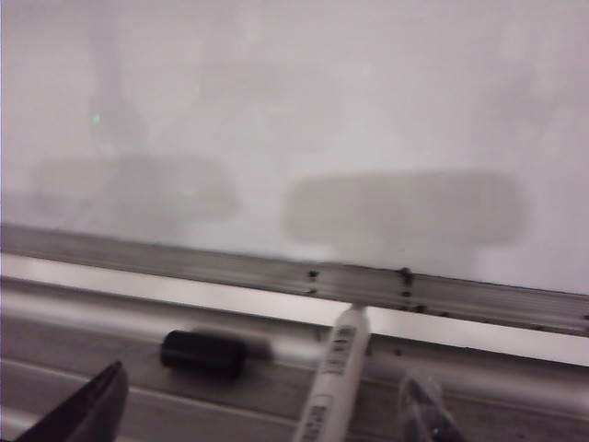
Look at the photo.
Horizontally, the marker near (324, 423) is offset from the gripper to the right.
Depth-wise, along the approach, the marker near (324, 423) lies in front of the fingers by 18 mm.
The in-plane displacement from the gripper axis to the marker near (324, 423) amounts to 16 mm right and 42 mm down.
